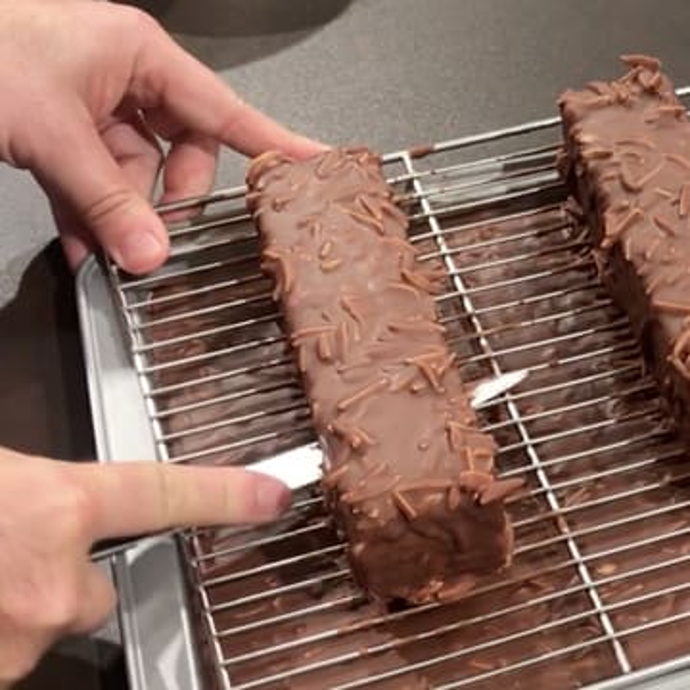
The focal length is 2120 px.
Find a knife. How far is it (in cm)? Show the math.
Pixel: (309, 462)
Opposite edges: (91, 554), (524, 370)
Size in the image = sqrt((524 - 91)^2 + (554 - 370)^2) = 470 px
Actual size ≈ 16.3 cm
Depth = focal length * actual size / size in the image = 2120 * 16.3 / 470 = 73.5 cm
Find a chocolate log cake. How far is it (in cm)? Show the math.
Pixel: (378, 380)
Opposite edges: (305, 161), (451, 595)
Size in the image = sqrt((451 - 305)^2 + (595 - 161)^2) = 458 px
Actual size ≈ 15.4 cm
Depth = focal length * actual size / size in the image = 2120 * 15.4 / 458 = 71.3 cm
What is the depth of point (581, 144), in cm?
78.0
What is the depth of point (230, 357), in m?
0.780
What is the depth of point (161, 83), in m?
0.831
